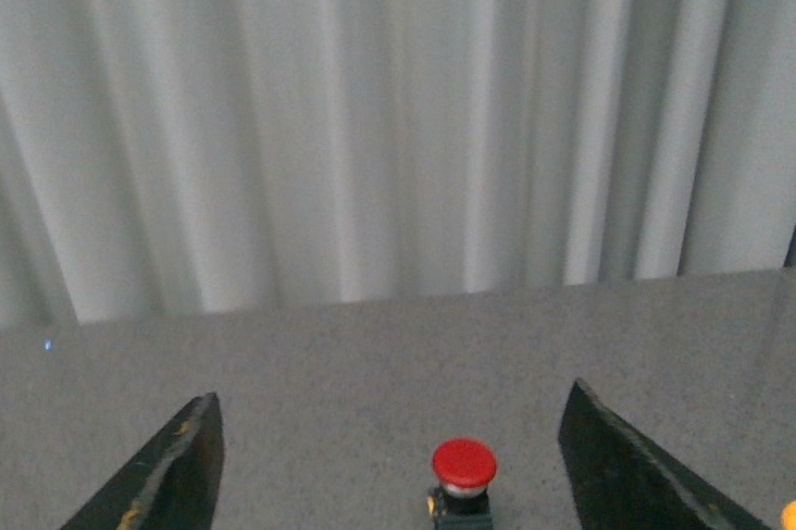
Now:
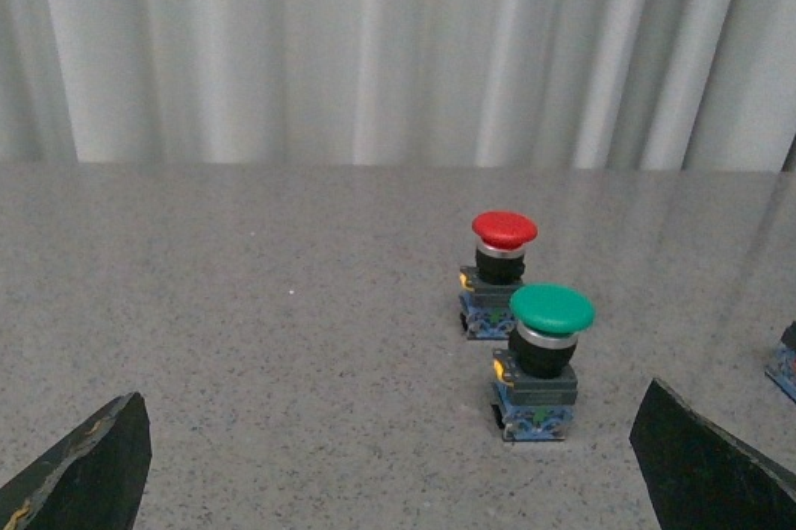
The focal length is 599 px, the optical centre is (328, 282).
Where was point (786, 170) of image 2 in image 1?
[788, 267]
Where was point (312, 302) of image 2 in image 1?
[292, 515]
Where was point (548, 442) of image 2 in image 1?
out of view
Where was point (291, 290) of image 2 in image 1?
[272, 499]
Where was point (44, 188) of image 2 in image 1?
[44, 363]
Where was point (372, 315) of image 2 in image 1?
out of view
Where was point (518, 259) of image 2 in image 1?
[482, 493]
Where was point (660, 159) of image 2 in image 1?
[655, 264]
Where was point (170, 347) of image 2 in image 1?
out of view
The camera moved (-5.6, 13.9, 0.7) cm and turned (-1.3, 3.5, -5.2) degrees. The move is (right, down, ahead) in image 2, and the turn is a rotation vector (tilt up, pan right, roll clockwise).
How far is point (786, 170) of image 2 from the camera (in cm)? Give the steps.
Same point in image 1: (788, 267)
Lens distortion: small
Without the rotation = (788, 267) rotated by (1.3, -3.5, 5.2) degrees = (733, 293)
Parallax in y = 293 − 170 = 123 px
Pixels from centre = 293 − 282 = 11 px
Depth = (focal length × move down − pixels from centre × move ahead) / parallax = (599 × 13.9 − 11 × 0.7) / 123 = (8326.1 − 7.7) / 123 = 8318.4 / 123 = 67.6 cm
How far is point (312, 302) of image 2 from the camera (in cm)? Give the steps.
Same point in image 1: (292, 515)
Lens distortion: small
Without the rotation = (292, 515) rotated by (1.3, -3.5, 5.2) degrees = (235, 495)
Parallax in y = 495 − 302 = 193 px
Pixels from centre = 495 − 282 = 213 px
Depth = (focal length × move down − pixels from centre × move ahead) / parallax = (599 × 13.9 − 213 × 0.7) / 193 = (8326.1 − 149.1) / 193 = 8177 / 193 = 42.4 cm
